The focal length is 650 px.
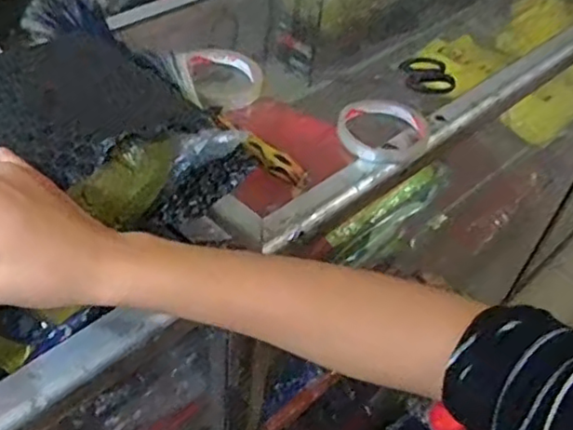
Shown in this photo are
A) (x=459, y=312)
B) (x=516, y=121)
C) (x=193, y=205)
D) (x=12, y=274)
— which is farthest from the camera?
(x=516, y=121)

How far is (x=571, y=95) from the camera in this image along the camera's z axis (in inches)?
43.74

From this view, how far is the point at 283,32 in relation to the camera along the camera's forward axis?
264.7 cm

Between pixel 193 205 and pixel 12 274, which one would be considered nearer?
pixel 12 274

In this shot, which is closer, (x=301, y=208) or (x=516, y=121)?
(x=301, y=208)

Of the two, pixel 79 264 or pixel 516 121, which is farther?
pixel 516 121

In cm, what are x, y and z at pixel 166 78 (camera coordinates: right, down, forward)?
(-11.2, -12.6, 60.0)

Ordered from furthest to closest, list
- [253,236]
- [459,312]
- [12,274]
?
[253,236]
[459,312]
[12,274]

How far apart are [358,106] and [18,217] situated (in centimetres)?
40.5

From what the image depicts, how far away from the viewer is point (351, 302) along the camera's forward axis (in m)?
0.367

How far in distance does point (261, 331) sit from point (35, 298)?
0.412ft

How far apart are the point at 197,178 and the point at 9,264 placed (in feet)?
0.553

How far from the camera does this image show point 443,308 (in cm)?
39.0

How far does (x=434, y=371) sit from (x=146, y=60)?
392mm

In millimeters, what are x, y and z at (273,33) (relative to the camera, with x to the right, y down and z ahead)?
(-54, -750, 2702)

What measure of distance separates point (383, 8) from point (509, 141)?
1.218 metres

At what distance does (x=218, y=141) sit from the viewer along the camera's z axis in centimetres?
45.0

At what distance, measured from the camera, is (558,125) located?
110.8 cm

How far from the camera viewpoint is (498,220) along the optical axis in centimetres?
124.0

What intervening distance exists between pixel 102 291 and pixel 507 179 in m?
1.012

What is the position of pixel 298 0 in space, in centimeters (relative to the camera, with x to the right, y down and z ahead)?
(4.2, -81.3, 249.2)

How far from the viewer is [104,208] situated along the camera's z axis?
0.433 m

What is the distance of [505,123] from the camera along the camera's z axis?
1.057 metres
